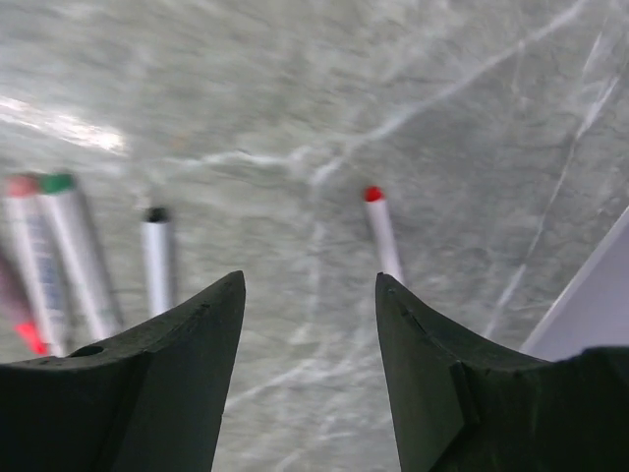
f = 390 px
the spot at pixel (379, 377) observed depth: 11 in.
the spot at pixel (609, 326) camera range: 10 in.
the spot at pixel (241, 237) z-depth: 8 in.
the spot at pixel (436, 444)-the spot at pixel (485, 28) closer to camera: The spot at pixel (436, 444).
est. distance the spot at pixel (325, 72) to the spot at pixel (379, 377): 8 in.
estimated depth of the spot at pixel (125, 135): 7 in.
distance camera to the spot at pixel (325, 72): 7 in.
